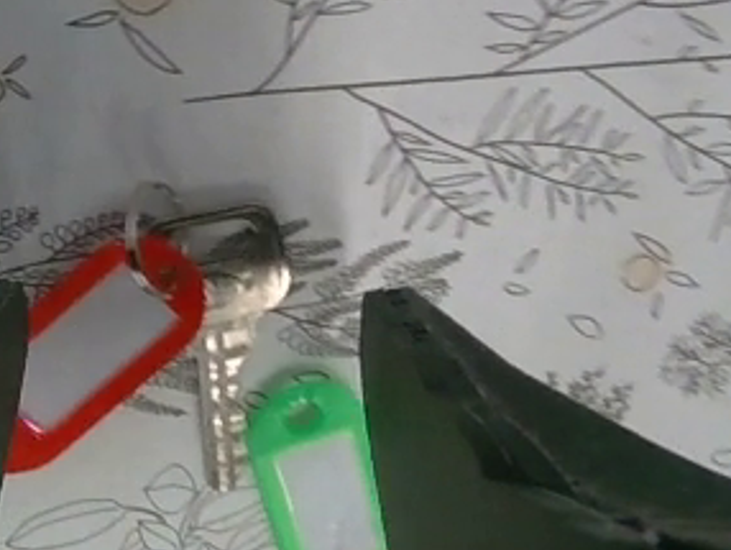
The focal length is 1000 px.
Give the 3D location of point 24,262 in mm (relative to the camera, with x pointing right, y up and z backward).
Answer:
(-53, 2, -149)

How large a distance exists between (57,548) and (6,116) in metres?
0.077

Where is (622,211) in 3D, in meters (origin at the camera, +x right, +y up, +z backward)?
(0.045, 0.012, -0.187)

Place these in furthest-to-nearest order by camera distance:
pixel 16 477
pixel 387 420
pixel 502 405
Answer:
pixel 16 477 → pixel 387 420 → pixel 502 405

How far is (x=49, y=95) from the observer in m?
0.141

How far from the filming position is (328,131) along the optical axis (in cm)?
16.0

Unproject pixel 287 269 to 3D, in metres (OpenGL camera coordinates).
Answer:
(-0.013, 0.001, -0.165)

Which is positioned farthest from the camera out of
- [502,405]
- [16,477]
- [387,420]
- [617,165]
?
[617,165]

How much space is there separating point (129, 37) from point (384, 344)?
58 mm

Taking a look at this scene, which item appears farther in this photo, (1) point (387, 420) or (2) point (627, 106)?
(2) point (627, 106)

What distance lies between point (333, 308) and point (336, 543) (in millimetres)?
46

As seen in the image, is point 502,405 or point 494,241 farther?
point 494,241

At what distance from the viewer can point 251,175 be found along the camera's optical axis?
15.8 cm

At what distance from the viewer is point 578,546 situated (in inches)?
2.77

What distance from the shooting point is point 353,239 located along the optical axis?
169 millimetres

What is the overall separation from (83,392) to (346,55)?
68 mm

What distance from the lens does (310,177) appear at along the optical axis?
0.162m

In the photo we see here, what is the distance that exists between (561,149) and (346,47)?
0.147 feet

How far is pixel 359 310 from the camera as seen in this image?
0.573 ft

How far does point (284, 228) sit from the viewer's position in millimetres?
163

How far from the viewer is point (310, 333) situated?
173 mm

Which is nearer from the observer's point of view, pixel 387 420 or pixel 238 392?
pixel 387 420

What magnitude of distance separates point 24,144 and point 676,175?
0.116 m
